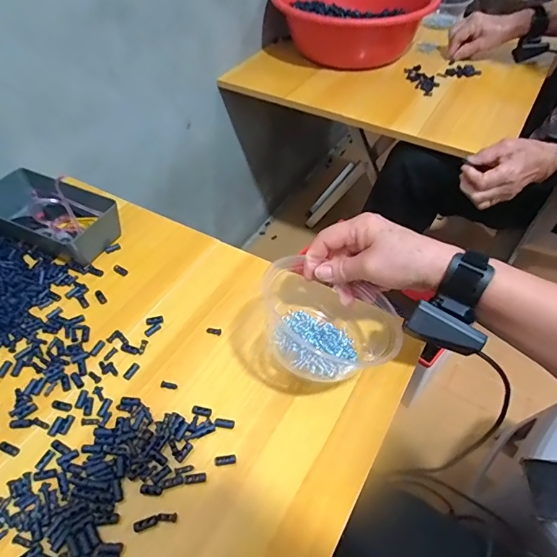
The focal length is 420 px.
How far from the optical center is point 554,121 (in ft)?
2.649

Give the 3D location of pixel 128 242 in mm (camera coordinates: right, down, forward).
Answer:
(-201, -48, 573)

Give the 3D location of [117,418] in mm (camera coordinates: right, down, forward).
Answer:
(-157, 138, 413)

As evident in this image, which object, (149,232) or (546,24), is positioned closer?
(149,232)

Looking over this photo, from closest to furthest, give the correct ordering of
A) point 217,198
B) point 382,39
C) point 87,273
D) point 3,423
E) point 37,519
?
point 37,519 < point 3,423 < point 87,273 < point 382,39 < point 217,198

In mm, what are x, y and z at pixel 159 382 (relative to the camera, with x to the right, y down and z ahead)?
(-123, 109, 437)

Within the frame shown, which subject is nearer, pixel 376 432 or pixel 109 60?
pixel 376 432

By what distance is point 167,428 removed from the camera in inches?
15.94

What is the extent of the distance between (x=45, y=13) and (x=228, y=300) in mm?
448

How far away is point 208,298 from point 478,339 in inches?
11.89

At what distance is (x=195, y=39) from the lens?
0.793 m

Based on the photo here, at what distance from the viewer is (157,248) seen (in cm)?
56.7

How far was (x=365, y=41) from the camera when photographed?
0.827 meters

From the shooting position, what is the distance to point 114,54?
2.167 ft

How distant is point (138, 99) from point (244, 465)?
61.3 cm

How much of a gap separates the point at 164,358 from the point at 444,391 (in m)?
0.697

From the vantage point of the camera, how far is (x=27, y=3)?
550 millimetres

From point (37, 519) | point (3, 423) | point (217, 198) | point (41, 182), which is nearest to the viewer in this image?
point (37, 519)

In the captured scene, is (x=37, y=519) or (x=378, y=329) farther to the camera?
(x=378, y=329)

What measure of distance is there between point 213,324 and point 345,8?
2.941 ft

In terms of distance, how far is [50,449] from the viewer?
397 millimetres

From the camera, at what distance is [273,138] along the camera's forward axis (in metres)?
1.364

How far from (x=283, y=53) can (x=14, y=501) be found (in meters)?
0.973
